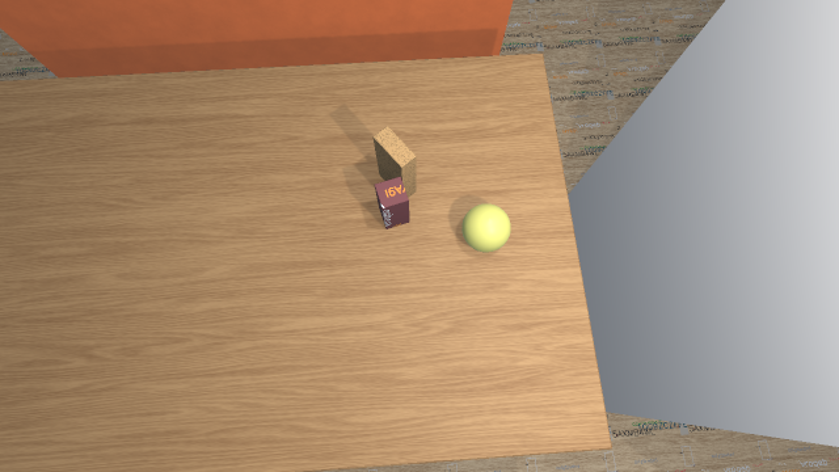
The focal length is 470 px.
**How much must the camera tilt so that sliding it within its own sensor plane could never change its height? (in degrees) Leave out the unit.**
18

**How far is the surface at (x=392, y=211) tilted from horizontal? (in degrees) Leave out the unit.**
89

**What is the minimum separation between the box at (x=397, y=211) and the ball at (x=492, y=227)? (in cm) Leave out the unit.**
7.3

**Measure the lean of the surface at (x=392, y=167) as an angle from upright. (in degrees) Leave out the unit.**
1

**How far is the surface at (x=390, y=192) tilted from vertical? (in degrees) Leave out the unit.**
90

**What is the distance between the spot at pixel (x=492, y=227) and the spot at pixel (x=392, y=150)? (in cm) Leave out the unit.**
16.1

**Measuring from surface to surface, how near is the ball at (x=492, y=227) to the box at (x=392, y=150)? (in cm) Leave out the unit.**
8.3

